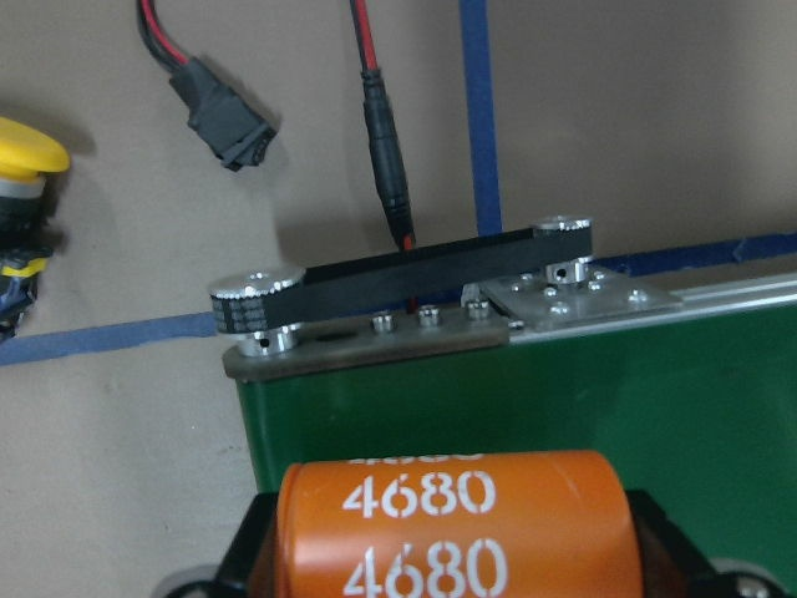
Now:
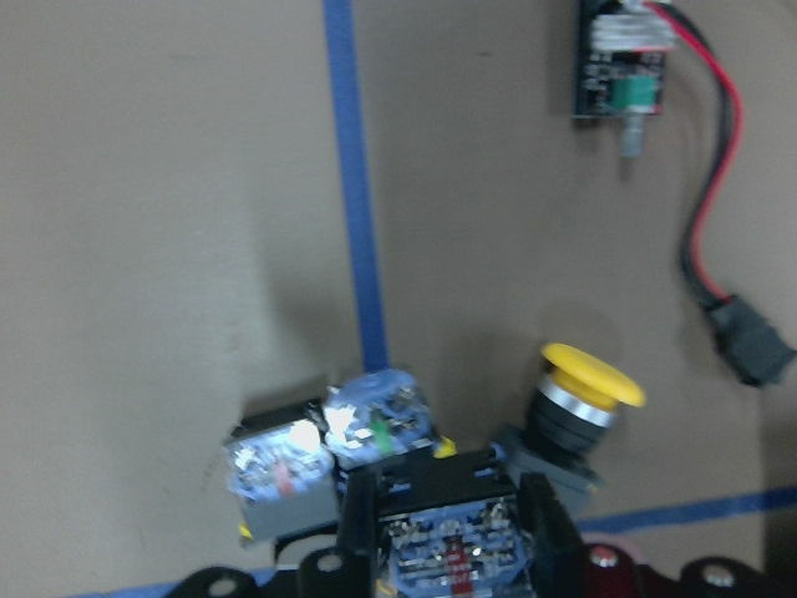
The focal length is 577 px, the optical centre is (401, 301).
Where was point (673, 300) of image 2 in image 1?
[140, 71]
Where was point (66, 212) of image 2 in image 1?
out of view
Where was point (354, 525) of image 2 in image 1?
on the gripper
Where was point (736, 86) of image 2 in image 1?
out of view
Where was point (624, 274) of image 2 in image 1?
[73, 37]
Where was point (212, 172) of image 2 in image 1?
out of view
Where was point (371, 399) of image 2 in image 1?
out of view
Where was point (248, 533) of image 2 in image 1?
out of view
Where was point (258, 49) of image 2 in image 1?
out of view
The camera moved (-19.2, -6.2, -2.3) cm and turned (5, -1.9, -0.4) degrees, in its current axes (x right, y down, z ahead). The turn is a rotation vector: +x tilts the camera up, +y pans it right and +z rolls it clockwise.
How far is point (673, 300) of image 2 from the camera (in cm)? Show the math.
Match in image 1: (140, 71)
Lens distortion: small
With the camera's turn undone = (140, 71) rotated by (-5, 1.9, 0.4) degrees = (171, 129)
Parallax in x = 171 - 673 = -502 px
Pixels from centre = 171 - 401 = -230 px
Depth = (focal length * move right - pixels from centre * move ahead) / parallax = (577 * (-19.2) - (-230) * (-2.3)) / (-502) = (-11078.4 - 529) / (-502) = -11607.4 / (-502) = 23.1 cm
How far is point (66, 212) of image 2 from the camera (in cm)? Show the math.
Match in image 1: out of view, so can't triangulate
Estimated depth ~ 20.7 cm
